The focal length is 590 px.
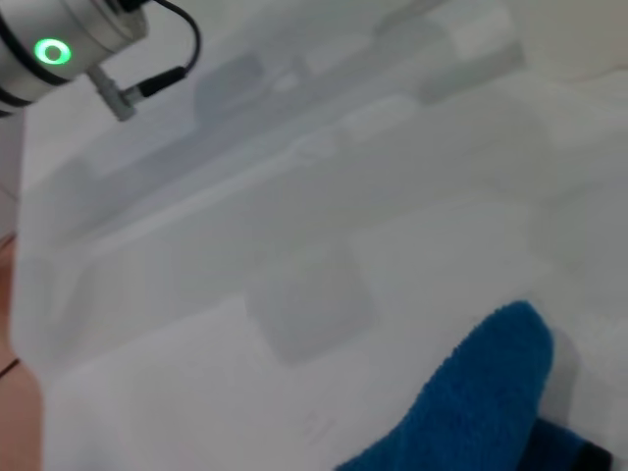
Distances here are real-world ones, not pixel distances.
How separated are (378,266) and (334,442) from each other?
0.085 metres

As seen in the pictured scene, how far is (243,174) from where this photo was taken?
1.172 ft

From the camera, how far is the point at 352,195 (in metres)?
0.319

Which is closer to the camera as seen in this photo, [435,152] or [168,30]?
[435,152]

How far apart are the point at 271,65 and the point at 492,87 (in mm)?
150

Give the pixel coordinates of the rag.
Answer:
(471, 393)

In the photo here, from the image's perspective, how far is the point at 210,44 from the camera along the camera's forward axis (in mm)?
434

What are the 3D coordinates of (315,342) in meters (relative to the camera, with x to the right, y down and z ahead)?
(-0.003, 0.051, 0.285)

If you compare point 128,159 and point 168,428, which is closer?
point 168,428

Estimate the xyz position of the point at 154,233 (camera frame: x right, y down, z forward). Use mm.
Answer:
(-101, -2, 364)

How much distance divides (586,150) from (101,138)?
32.5 cm

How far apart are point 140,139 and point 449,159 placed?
0.222m

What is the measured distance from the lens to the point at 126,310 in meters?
0.342

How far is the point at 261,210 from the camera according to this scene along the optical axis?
1.111 ft

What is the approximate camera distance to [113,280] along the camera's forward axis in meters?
0.358

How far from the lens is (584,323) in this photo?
0.795 ft

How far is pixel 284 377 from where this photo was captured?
282mm
